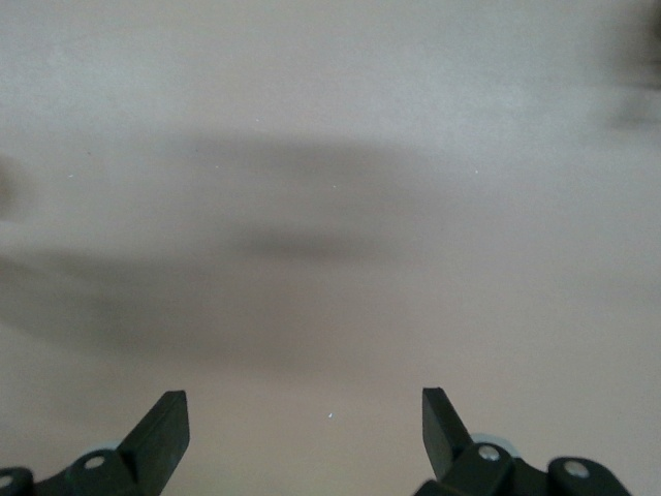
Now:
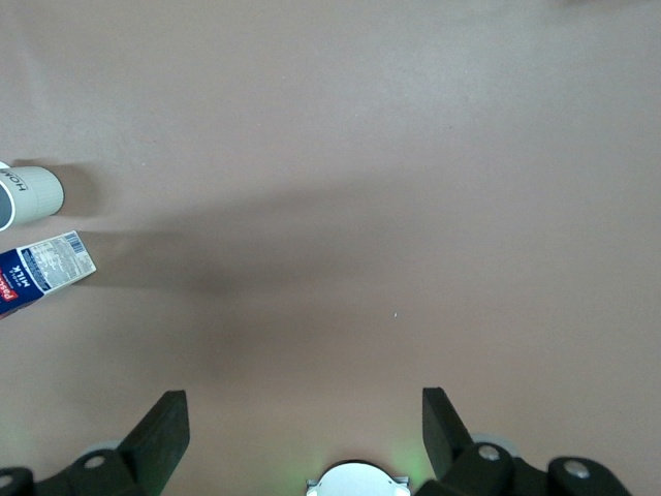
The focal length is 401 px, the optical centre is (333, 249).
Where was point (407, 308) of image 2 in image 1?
[341, 410]
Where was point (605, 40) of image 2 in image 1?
[640, 178]
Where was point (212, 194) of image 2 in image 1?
[141, 231]
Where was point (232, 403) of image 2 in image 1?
hidden
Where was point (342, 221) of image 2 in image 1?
[287, 300]
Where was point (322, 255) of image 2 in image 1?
[257, 331]
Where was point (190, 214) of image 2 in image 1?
[112, 246]
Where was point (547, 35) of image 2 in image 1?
[576, 154]
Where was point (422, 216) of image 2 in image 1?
[381, 318]
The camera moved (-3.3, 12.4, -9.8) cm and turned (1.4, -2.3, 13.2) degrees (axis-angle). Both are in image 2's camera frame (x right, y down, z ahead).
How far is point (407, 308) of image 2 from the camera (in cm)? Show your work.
Match in image 1: (341, 410)
Lens distortion: small
Without the rotation = (341, 410) rotated by (-1.4, 2.3, -13.2) degrees = (395, 414)
Disparity in y = 414 - 308 = 106 px
Pixels from centre = 414 - 249 = 165 px
Depth = (focal length * move down - pixels from centre * move ahead) / disparity = (401 * 12.4 - 165 * (-9.8)) / 106 = (4972.4 - (-1617)) / 106 = 6589.4 / 106 = 62.2 cm
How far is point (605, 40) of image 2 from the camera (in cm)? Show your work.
Match in image 1: (640, 178)
Lens distortion: small
Without the rotation = (640, 178) rotated by (-1.4, 2.3, -13.2) degrees = (640, 114)
Disparity in y = 114 - 40 = 74 px
Pixels from centre = 114 - 249 = -135 px
Depth = (focal length * move down - pixels from centre * move ahead) / disparity = (401 * 12.4 - (-135) * (-9.8)) / 74 = (4972.4 - 1323) / 74 = 3649.4 / 74 = 49.3 cm
